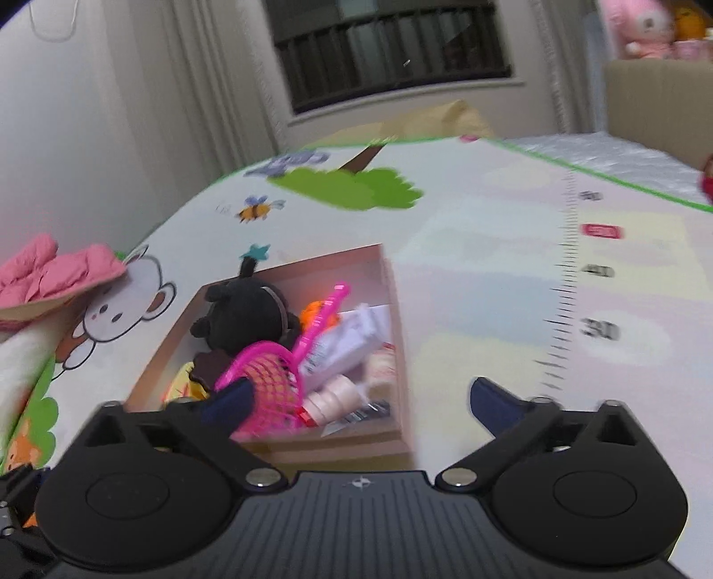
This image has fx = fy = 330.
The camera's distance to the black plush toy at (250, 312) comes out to 25.3 centimeters.
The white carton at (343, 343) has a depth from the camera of 22.7 centimeters.
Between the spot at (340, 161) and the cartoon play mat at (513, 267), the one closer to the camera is the cartoon play mat at (513, 267).
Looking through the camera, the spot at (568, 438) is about 7.2 centimeters away.
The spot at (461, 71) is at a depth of 156.6 centimeters.
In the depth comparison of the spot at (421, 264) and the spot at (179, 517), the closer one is the spot at (179, 517).
